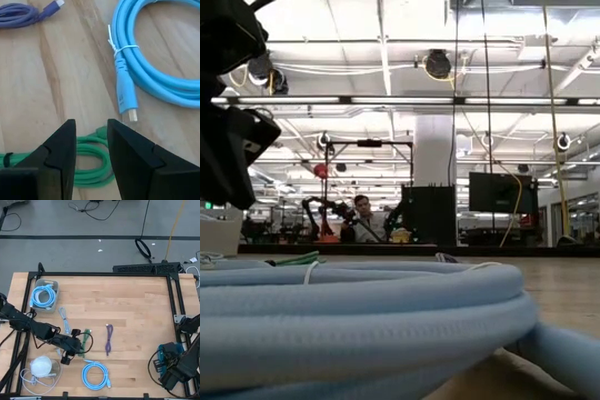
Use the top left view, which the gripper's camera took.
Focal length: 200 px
Is the gripper going to be short of the light blue coil near (194,39) even after moving 19cm in the direction it points? Reply YES or NO. Answer: NO
So is the light blue coil near (194,39) left of the fingers, or right of them? Answer: right
From the wrist camera's point of view, how high or low is the light blue coil near (194,39) relative to the gripper's aim? Answer: up: 3.6cm
